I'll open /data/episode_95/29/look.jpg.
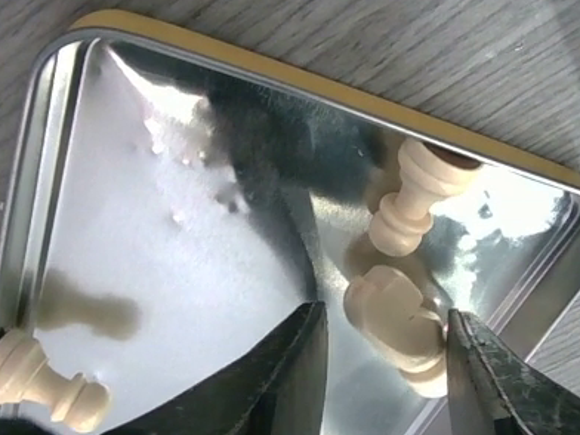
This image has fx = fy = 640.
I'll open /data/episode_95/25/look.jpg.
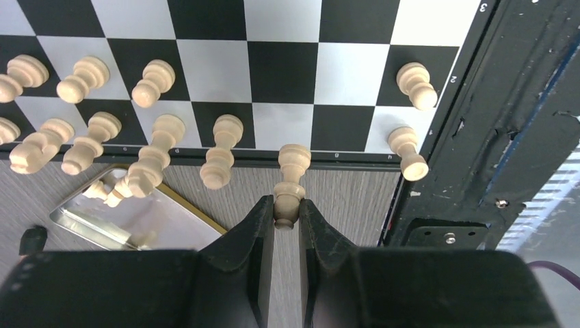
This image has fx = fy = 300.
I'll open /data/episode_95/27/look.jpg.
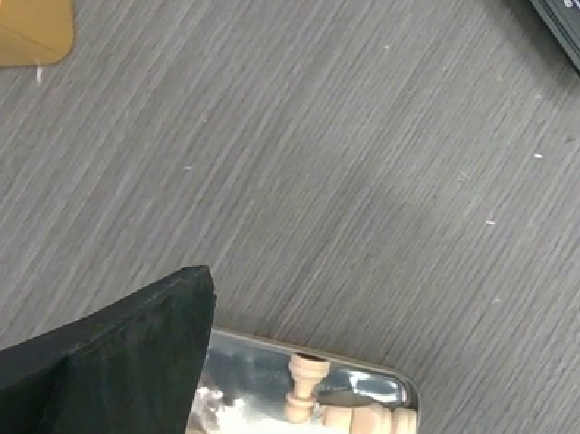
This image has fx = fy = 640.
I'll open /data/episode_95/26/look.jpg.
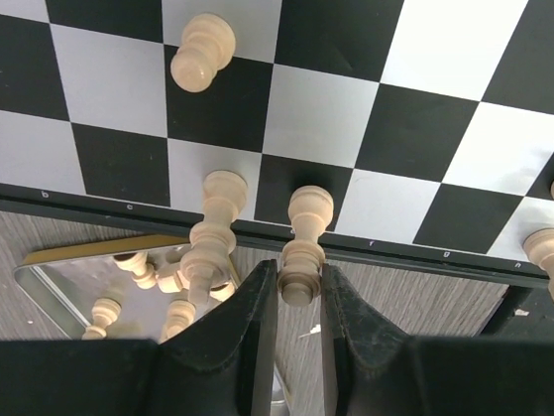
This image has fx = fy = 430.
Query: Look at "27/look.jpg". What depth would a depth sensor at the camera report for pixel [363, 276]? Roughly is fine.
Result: It's 26 centimeters away.
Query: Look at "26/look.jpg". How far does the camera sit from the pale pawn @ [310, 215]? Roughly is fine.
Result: Maybe 16 centimeters.
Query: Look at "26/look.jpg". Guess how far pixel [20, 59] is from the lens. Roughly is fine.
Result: 15 centimeters.
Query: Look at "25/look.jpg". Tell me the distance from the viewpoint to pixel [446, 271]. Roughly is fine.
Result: Pixel [446, 271] sits about 3 centimeters away.
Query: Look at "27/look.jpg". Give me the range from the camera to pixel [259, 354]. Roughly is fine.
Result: Somewhere near 27 centimeters.
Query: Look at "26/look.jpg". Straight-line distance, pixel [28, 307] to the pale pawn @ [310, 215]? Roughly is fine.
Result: Roughly 22 centimeters in a straight line.
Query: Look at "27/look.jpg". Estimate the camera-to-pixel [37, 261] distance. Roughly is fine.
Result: It's roughly 29 centimeters from the lens.
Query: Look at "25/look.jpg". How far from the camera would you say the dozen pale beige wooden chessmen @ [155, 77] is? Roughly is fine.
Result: About 15 centimeters from the camera.
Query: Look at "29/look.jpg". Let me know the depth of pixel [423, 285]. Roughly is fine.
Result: Around 15 centimeters.
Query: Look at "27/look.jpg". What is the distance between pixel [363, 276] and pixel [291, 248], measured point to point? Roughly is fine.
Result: Straight line: 3 centimeters.
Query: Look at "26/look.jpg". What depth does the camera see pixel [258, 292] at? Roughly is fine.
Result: 11 centimeters.
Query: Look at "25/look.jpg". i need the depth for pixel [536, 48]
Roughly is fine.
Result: 16 centimeters.
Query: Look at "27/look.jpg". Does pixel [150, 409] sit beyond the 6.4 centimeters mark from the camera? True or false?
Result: true
